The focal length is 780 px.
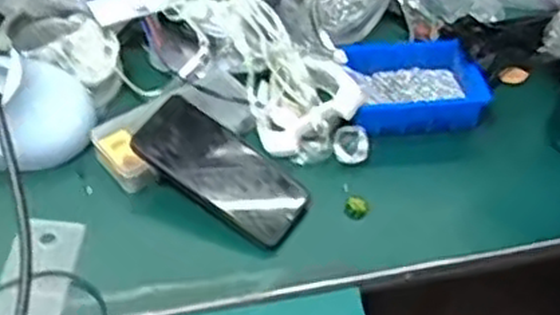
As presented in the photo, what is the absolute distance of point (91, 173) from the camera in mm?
758

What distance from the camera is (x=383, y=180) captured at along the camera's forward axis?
769 millimetres

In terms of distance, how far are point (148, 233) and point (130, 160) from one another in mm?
70

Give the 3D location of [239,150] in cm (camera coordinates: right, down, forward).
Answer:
(-3.9, -0.6, 74.5)

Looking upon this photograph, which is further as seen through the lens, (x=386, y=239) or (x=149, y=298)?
(x=386, y=239)

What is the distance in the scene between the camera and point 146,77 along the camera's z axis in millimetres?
866

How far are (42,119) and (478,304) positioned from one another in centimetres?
75.5

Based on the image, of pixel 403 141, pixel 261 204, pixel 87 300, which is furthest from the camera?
pixel 403 141

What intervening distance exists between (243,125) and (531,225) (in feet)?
0.99

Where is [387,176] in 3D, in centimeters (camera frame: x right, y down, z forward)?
(10.7, 1.9, 77.3)

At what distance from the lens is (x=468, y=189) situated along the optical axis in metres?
0.78

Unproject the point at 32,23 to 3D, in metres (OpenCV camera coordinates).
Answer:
(-0.283, -0.153, 0.885)

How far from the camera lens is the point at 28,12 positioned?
88.4 cm

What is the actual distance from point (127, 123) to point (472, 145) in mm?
358

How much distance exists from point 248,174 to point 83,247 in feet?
0.54

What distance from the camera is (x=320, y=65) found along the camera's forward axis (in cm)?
81.6

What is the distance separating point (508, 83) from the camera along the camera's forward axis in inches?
35.31

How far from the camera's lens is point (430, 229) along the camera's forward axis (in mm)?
749

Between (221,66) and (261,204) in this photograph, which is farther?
(221,66)

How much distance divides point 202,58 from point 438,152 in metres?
0.27

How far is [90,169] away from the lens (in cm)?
76.1

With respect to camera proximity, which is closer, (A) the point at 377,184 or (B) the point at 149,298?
(B) the point at 149,298

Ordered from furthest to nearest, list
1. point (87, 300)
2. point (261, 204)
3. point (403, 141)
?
point (403, 141)
point (261, 204)
point (87, 300)
